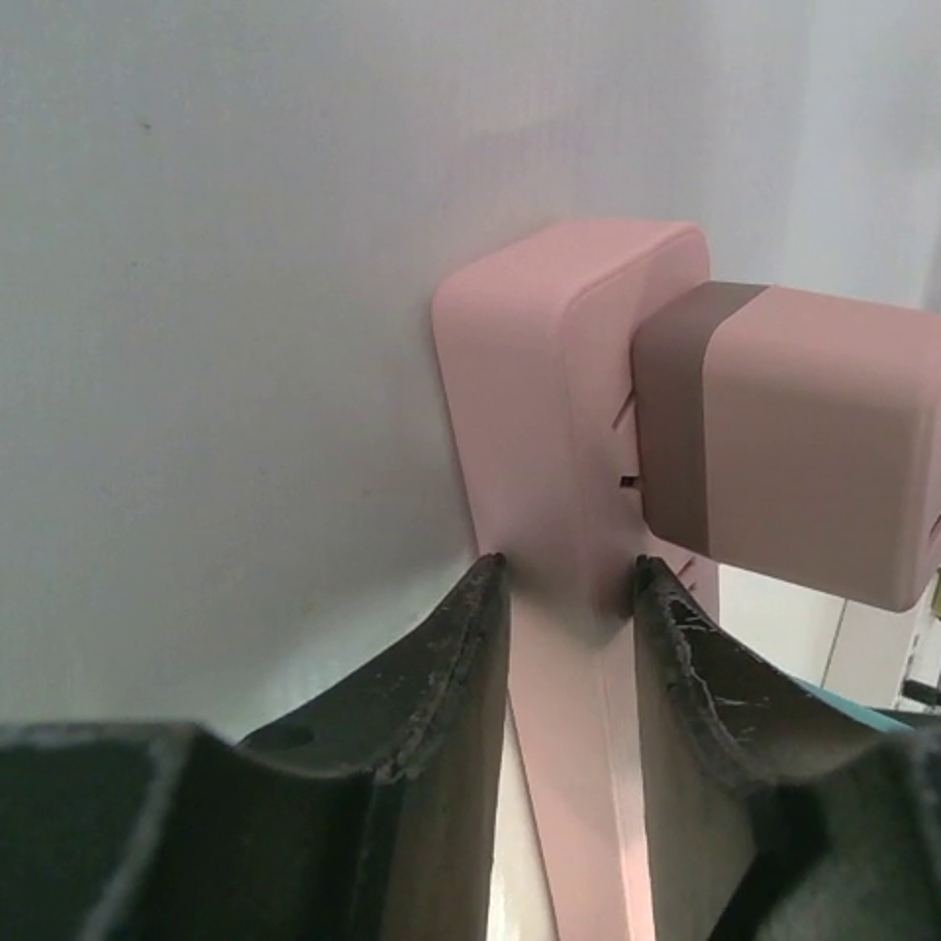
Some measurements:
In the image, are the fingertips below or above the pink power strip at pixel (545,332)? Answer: Below.
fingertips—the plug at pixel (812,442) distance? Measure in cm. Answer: 5.2 centimeters.
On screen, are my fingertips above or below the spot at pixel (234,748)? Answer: Above.
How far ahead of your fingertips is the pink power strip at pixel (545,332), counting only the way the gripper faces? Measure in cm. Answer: 0.7 centimeters.
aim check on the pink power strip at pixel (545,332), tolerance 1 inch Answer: No.
